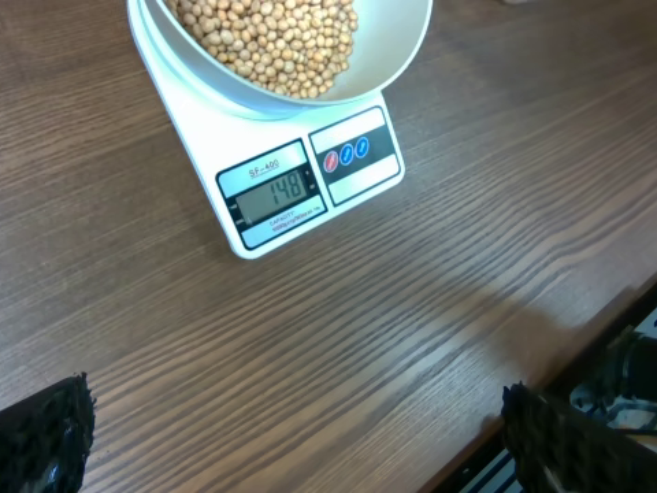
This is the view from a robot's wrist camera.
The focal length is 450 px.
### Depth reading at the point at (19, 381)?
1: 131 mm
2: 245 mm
2

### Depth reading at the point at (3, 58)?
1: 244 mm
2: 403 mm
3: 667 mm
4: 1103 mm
1

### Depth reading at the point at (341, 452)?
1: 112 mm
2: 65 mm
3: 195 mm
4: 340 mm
4

